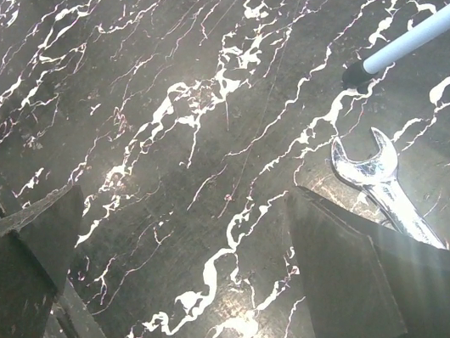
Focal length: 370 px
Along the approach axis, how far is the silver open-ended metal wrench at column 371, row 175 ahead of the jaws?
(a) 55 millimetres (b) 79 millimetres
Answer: b
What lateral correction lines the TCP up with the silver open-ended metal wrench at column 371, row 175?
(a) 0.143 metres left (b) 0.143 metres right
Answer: b
